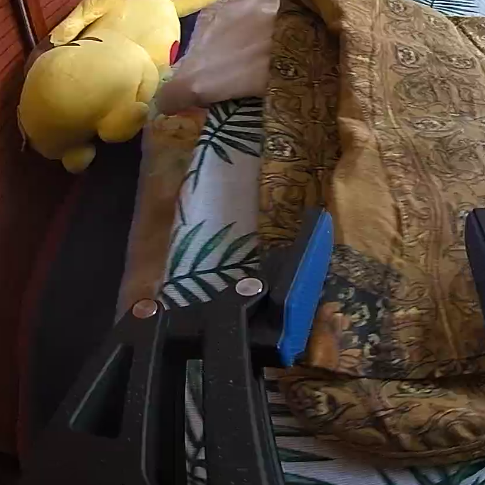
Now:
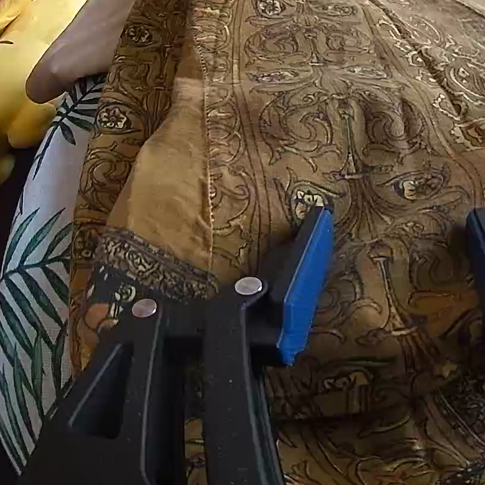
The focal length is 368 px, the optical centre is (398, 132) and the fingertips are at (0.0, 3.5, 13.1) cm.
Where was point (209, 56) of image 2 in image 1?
[367, 100]
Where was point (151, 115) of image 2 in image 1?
[313, 146]
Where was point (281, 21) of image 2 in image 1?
[418, 71]
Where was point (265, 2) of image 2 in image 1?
[402, 51]
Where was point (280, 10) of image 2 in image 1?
[415, 59]
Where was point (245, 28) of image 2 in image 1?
[391, 75]
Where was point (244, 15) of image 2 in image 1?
[388, 63]
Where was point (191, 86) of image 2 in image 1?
[358, 127]
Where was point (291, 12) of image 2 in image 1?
[423, 61]
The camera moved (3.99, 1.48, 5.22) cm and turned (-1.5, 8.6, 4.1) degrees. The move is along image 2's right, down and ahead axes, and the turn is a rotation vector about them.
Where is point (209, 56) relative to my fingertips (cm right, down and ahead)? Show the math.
In image 1: (367, 100)
Lens distortion: too large to triangulate
Depth: about 15.6 cm
Right of the camera: about -9.1 cm
Down from the camera: about -3.6 cm
Offset = (right, down, depth) - fingertips = (-9.1, -3.6, 15.6) - (0.0, 3.5, 13.1) = (-9.1, -7.1, 2.5) cm
If I closed now, would that point be between the fingertips? no
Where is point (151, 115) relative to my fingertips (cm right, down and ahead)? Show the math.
In image 1: (313, 146)
Lens distortion: too large to triangulate
Depth: about 14.4 cm
Right of the camera: about -11.6 cm
Down from the camera: about -0.8 cm
Offset = (right, down, depth) - fingertips = (-11.6, -0.8, 14.4) - (0.0, 3.5, 13.1) = (-11.6, -4.3, 1.3) cm
If I closed now, would that point be between the fingertips? no
